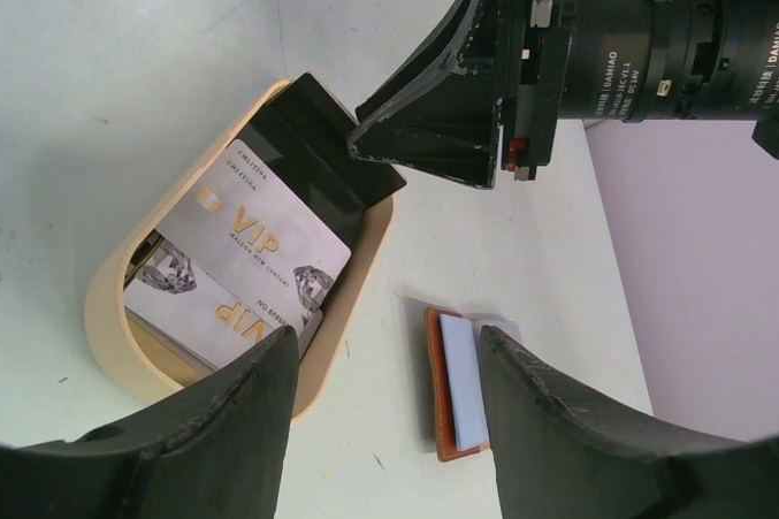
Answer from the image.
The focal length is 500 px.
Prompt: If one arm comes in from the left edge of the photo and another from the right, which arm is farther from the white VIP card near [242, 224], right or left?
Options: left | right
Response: right

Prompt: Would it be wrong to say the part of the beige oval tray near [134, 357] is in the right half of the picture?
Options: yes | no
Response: yes

